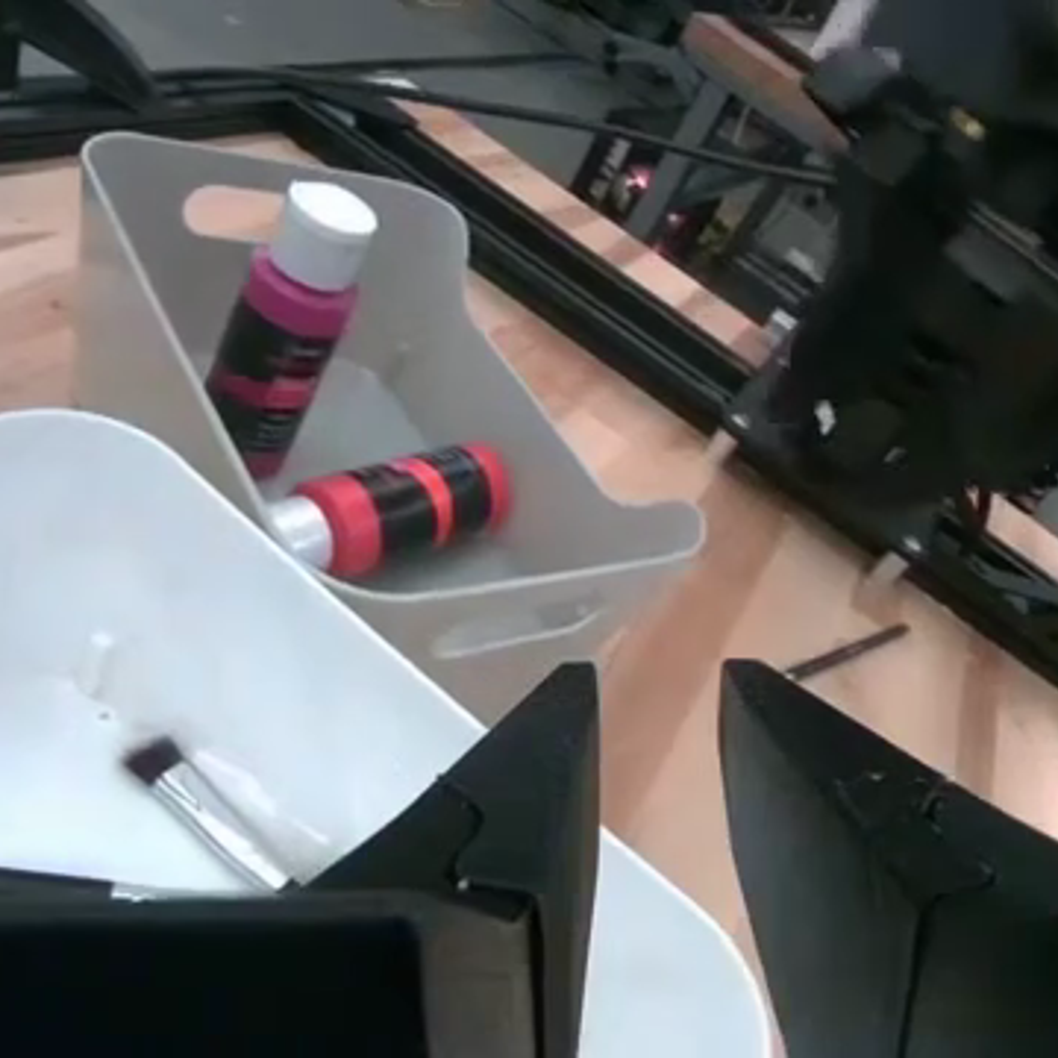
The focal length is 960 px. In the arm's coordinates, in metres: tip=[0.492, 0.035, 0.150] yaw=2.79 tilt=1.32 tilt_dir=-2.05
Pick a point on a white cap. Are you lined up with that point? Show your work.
White cap: at (327, 221)
Going straight down, the gripper lands: below the picture
Gap right in the picture ≈ -0.072 m
Gap up in the picture ≈ 0.195 m
Picture right, in the arm's axes = (cos(yaw), sin(yaw)) = (cos(2.79), sin(2.79)) = (-0.939, 0.344)
Picture up, in the arm's axes = (-sin(yaw), cos(yaw)) = (-0.344, -0.939)
Move = gap right * picture right + gap up * picture up = -0.072 * (-0.939, 0.344) + 0.195 * (-0.344, -0.939) = (0.001, -0.208) m
Target = tip + move = (0.492, 0.035) + (0.001, -0.208) = (0.493, -0.173) m
Length of the move = sqrt(0.001^2 + (-0.208)^2) = 0.208 m
Lined up (within 0.02 m)? 0.208 >= 0.02, so no
